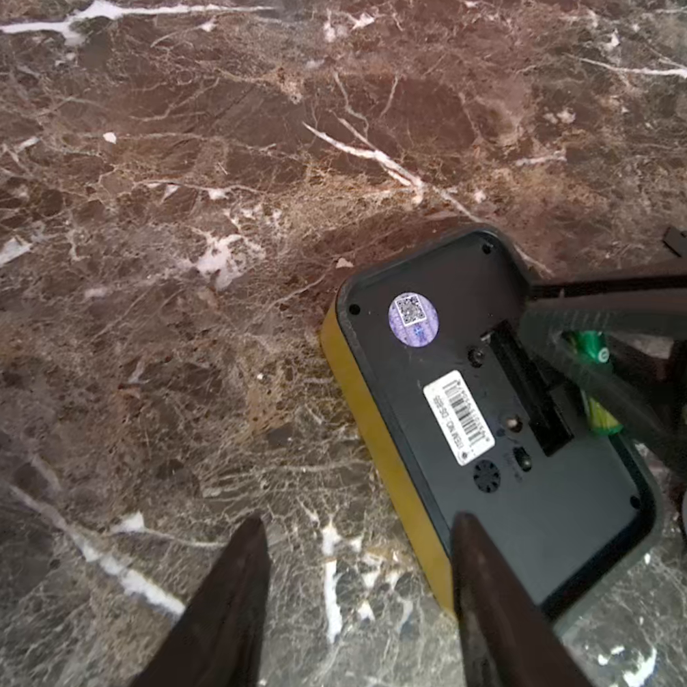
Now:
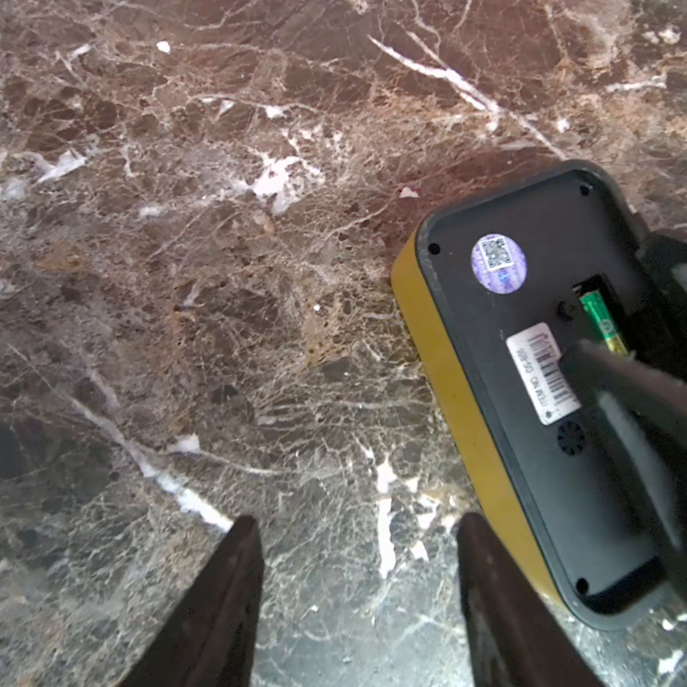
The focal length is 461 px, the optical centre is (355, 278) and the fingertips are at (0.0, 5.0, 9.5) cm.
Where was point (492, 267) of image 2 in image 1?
[407, 322]
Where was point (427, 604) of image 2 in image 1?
[375, 665]
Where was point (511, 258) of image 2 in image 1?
[424, 313]
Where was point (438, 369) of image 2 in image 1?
[367, 424]
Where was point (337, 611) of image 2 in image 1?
[286, 683]
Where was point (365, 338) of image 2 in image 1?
[307, 403]
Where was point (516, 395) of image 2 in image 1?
[434, 439]
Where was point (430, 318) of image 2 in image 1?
[353, 374]
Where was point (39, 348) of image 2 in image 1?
out of view
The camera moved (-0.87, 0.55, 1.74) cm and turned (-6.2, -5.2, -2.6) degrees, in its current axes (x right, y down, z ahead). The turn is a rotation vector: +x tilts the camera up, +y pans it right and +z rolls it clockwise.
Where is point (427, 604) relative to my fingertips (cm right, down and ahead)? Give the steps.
Match in image 1: (375, 665)
Lens distortion: small
With the camera's turn undone = (375, 665) rotated by (6.2, 5.2, 2.6) degrees = (399, 590)
Shift in x = 399 - 427 = -28 px
Pixels from centre = 399 - 355 = 44 px
Depth = (focal length * move right - pixels from centre * move ahead) / shift = (461 * (-0.87) - 44 * 1.74) / (-28) = (-401.07 - 76.56) / (-28) = -477.63 / (-28) = 17.1 cm
Right of the camera: about 2.7 cm
Down from the camera: about 11.4 cm
Offset = (right, down, depth) - fingertips = (2.7, 11.4, 17.1) - (0.0, 5.0, 9.5) = (2.7, 6.4, 7.6) cm
Would closing now pinch that exact spot? no
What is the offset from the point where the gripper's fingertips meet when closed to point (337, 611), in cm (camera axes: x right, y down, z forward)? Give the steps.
Match in image 1: (286, 683)
Lens distortion: small
With the camera's turn undone = (286, 683) rotated by (6.2, 5.2, 2.6) degrees = (317, 596)
Shift in x = 317 - 337 = -20 px
Pixels from centre = 317 - 355 = -38 px
Depth = (focal length * move right - pixels from centre * move ahead) / shift = (461 * (-0.87) - (-38) * 1.74) / (-20) = (-401.07 - (-66.12)) / (-20) = -334.95 / (-20) = 16.7 cm
Right of the camera: about -0.7 cm
Down from the camera: about 11.3 cm
Offset = (right, down, depth) - fingertips = (-0.7, 11.3, 16.7) - (0.0, 5.0, 9.5) = (-0.7, 6.3, 7.2) cm
Would closing now pinch that exact spot? no
